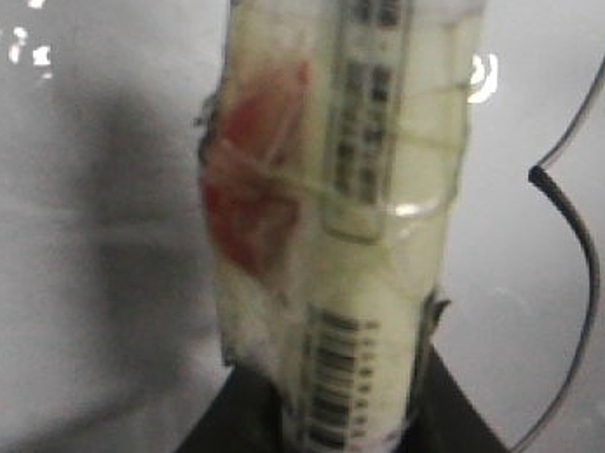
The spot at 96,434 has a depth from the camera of 13.2 cm.
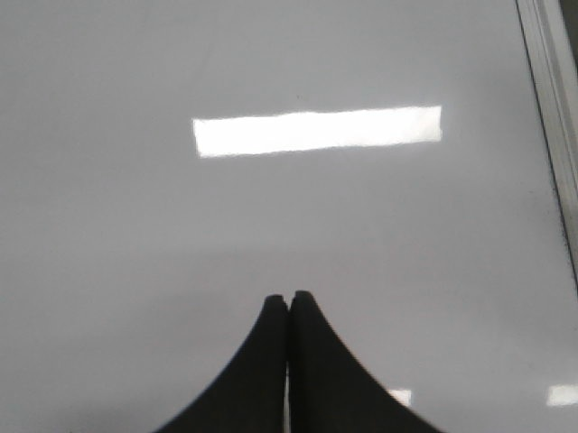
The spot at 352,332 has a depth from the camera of 18.5 cm.
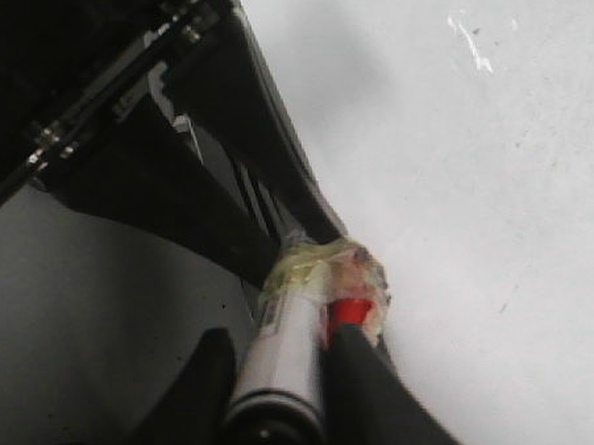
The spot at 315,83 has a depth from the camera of 28.1 cm.
